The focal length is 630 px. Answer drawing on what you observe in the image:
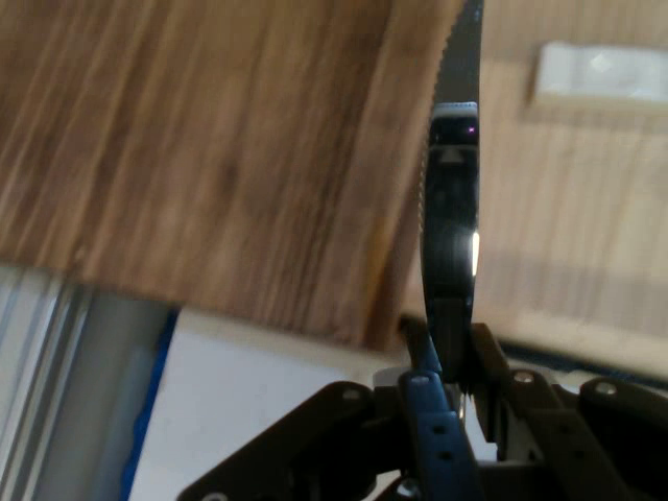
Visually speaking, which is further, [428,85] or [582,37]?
[582,37]

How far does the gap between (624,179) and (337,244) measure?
225 millimetres

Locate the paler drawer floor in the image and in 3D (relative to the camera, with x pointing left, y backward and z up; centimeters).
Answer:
[564,209], at (-16.6, -46.0, 2.9)

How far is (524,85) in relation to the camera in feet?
1.599

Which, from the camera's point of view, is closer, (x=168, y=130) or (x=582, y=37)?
(x=168, y=130)

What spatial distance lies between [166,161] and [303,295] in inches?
5.18

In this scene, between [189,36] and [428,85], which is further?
[189,36]

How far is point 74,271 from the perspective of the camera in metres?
0.413

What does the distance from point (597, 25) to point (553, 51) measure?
51mm

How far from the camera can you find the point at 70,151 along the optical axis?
433 millimetres

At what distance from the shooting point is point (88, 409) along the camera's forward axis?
0.538m

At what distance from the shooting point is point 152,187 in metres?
0.414

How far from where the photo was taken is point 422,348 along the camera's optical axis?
0.165 meters

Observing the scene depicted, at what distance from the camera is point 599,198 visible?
45.6cm

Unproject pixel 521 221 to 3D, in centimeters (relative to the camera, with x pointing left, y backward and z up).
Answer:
(-13.7, -46.4, 2.1)

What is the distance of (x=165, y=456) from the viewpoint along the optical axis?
0.501 meters

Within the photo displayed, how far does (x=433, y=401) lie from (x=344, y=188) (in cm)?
26.8

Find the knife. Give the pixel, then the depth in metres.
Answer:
(452, 199), 0.159 metres

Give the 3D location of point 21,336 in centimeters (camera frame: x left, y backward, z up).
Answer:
(26.4, -53.8, -7.3)
